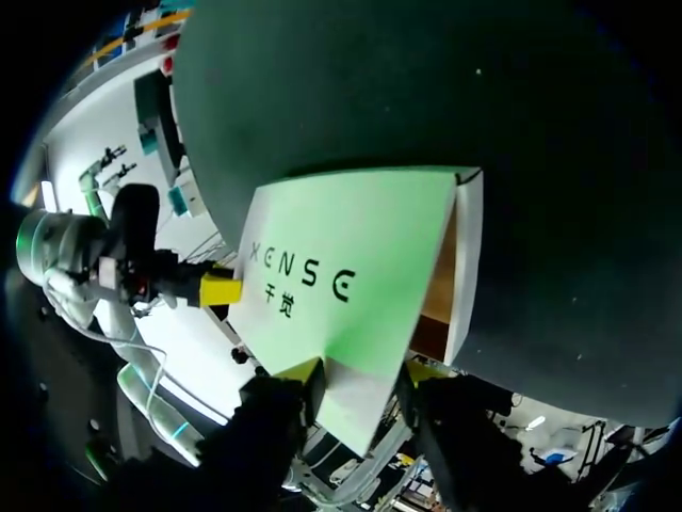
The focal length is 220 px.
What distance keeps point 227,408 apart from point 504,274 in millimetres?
4146

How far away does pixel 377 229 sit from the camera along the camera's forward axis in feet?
0.342

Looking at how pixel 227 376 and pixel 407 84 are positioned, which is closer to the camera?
pixel 407 84

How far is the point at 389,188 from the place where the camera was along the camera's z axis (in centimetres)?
9.8

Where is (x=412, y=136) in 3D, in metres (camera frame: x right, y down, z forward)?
(0.034, -0.083, 0.114)

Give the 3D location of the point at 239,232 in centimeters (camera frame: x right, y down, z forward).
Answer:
(-26.6, -9.3, 45.2)

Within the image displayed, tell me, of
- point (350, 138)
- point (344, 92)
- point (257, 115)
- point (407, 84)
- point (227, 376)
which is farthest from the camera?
point (227, 376)

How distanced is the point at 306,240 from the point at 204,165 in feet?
1.579

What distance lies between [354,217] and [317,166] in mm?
101

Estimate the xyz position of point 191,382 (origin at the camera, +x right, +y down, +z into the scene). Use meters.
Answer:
(-2.395, 1.585, 2.292)

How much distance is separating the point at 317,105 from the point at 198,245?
3069mm

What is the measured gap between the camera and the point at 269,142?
202mm

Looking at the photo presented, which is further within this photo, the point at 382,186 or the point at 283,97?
the point at 283,97

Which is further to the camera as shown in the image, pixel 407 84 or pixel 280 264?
pixel 280 264

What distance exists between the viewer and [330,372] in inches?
4.41

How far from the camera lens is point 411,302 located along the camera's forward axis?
0.087 meters

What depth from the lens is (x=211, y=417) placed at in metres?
2.434

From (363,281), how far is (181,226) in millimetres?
3077

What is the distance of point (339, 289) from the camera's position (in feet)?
0.385

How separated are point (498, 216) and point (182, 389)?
12.097ft

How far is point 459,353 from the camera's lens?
203 mm

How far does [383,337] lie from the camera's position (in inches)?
3.71

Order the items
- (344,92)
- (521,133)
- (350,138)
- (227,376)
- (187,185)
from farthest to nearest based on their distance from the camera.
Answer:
(227,376)
(187,185)
(350,138)
(344,92)
(521,133)
